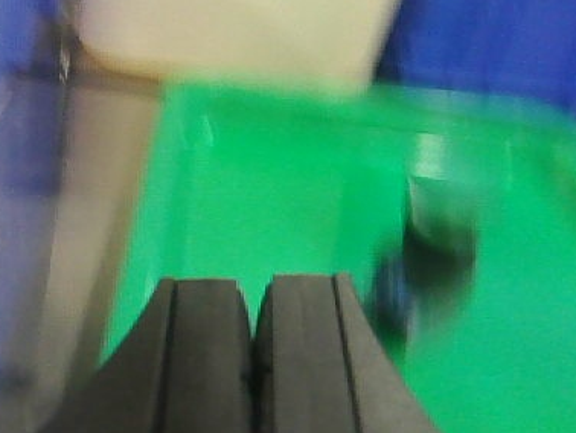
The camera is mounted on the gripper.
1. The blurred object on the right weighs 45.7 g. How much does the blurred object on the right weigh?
45.7 g
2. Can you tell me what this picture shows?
A blurry view of two grey gripper fingers over a bright green surface, with a dark and greyish object on the right and cream and blue areas behind.
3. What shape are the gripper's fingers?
They look like long, blocky bars with flat, squared-off tips.
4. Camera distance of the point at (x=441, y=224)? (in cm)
28.9
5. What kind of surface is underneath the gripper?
It is a bright green surface, possibly a tray or a mat.
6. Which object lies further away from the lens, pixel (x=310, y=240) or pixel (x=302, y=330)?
pixel (x=310, y=240)
